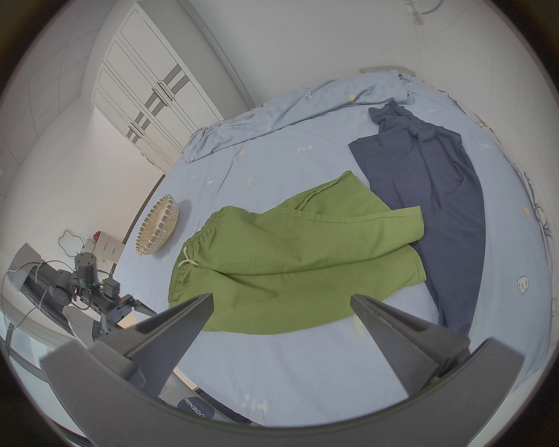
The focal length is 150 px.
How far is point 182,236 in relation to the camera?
1.547ft

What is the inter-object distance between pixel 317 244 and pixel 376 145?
309 mm

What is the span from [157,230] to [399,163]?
28.34 inches

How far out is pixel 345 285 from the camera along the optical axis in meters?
0.211

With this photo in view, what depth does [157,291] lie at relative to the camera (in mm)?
390

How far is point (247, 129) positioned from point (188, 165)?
521mm

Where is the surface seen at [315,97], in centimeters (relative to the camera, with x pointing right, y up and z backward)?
(15.8, 55.1, -53.4)

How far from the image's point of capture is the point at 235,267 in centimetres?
28.0

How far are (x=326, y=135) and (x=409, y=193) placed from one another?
330mm

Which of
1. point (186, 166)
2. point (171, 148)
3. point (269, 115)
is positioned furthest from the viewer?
point (171, 148)

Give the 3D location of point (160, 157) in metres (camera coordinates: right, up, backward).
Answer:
(-1.616, 0.900, -1.623)

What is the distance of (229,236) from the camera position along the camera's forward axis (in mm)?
316

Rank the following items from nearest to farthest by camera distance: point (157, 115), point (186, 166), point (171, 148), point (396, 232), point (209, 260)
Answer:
point (396, 232), point (209, 260), point (186, 166), point (157, 115), point (171, 148)

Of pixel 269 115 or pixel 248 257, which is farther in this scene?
pixel 269 115

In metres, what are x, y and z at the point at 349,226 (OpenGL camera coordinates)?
(0.122, -0.006, -0.251)

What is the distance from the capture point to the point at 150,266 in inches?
18.90

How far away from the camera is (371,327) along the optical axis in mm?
64

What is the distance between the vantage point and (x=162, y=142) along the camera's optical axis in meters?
1.401

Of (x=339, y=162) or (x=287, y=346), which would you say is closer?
(x=287, y=346)

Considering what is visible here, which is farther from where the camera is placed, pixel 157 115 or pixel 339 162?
pixel 157 115

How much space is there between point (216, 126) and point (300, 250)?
1.137 m

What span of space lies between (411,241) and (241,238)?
0.294 m

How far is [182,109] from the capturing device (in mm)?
1040
